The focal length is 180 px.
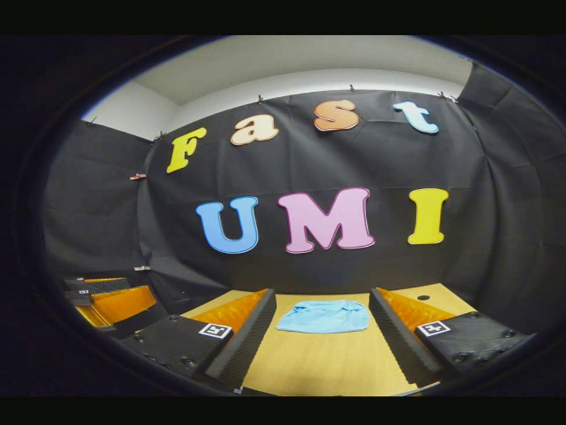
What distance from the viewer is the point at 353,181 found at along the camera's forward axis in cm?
66.2

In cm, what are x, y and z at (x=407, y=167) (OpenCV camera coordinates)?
(49.4, -22.6, 58.1)

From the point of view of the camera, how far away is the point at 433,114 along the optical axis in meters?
0.478

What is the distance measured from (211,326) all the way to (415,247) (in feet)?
2.697

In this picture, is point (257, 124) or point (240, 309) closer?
point (240, 309)

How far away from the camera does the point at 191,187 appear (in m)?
0.753

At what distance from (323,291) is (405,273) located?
16.18 inches

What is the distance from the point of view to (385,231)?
2.111 feet

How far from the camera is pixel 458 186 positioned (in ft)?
1.611

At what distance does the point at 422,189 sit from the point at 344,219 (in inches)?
15.02

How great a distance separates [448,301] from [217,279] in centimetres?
115.2

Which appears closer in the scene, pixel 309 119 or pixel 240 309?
pixel 240 309

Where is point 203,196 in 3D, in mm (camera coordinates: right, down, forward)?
(-382, -92, 770)

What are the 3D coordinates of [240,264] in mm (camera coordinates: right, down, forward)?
(-221, 283, 843)

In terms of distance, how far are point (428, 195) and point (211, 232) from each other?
3.261 feet

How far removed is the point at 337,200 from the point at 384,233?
252 millimetres

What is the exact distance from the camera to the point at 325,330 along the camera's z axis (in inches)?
19.52

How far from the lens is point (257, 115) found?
0.756 metres

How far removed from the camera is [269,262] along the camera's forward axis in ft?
2.684

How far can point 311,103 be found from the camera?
0.676 m

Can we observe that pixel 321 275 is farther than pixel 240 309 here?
Yes
